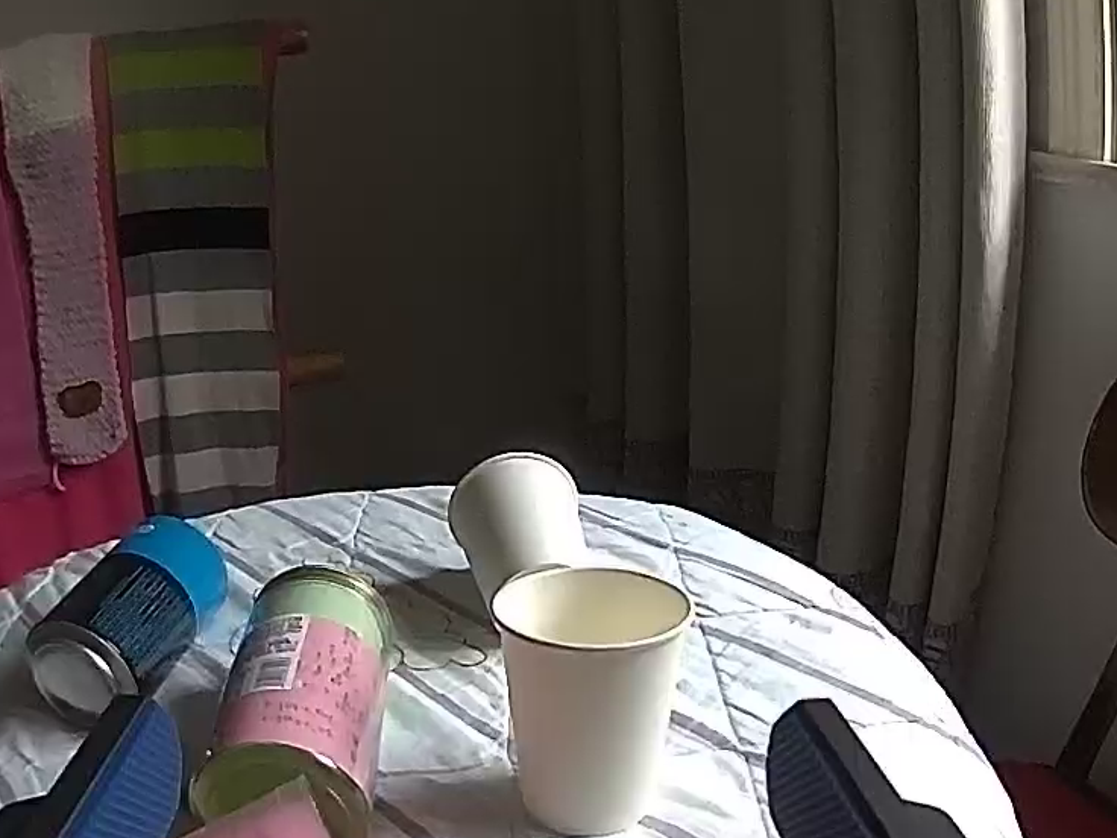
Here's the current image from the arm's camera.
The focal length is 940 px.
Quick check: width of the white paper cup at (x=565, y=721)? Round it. roughly 2 in
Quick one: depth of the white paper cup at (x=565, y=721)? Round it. Close to 13 in.
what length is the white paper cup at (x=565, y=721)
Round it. Looks like 4 in.
